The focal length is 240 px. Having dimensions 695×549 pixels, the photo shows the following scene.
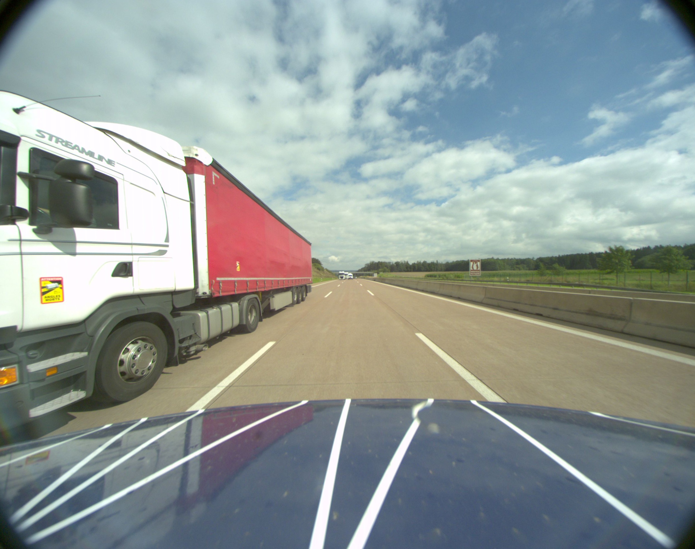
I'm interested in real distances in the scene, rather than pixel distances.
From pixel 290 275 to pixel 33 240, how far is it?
926 centimetres

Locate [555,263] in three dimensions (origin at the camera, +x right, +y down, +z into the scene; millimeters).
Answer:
(52467, -3522, 61858)

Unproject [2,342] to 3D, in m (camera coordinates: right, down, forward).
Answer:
(-3.01, 0.57, 2.12)

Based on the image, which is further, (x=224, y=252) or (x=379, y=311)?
(x=379, y=311)

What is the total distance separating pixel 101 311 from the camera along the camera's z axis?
9.18 ft

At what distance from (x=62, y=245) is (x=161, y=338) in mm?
1756

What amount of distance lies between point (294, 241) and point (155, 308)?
932 centimetres

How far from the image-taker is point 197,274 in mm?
4603

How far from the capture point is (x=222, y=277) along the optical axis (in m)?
5.37

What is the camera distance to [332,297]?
17.9 meters

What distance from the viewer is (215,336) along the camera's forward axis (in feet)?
16.9

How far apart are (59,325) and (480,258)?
60.4 metres

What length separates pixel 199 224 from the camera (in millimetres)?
4766

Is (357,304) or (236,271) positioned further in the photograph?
(357,304)

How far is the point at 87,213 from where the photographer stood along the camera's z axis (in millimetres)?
2436

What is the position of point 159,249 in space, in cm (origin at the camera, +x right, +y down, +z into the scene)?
(-286, -41, 369)

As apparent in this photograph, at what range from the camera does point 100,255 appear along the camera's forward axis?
111 inches

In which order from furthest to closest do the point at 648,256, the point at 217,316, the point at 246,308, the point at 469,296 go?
the point at 648,256 → the point at 469,296 → the point at 246,308 → the point at 217,316

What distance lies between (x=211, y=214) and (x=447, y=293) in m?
14.6

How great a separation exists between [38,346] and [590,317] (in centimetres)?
1017

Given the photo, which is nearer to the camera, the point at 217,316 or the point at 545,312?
the point at 217,316

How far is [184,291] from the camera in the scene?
4.18 metres

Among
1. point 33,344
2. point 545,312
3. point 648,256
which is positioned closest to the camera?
point 33,344
